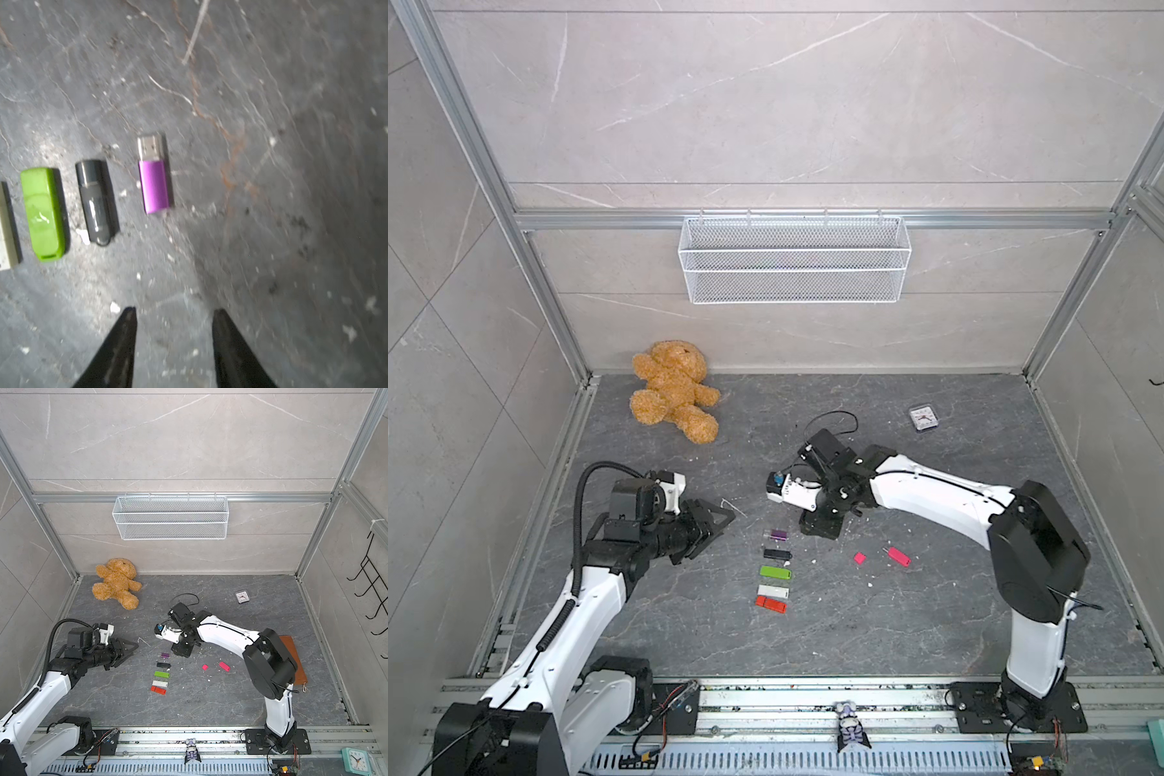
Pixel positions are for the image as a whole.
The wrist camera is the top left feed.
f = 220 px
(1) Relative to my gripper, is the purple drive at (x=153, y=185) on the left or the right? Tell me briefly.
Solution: Easy: left.
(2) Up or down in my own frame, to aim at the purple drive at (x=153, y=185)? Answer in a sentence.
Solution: The answer is up.
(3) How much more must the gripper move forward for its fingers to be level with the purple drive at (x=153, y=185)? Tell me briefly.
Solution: 0.071 m in the pointing direction.
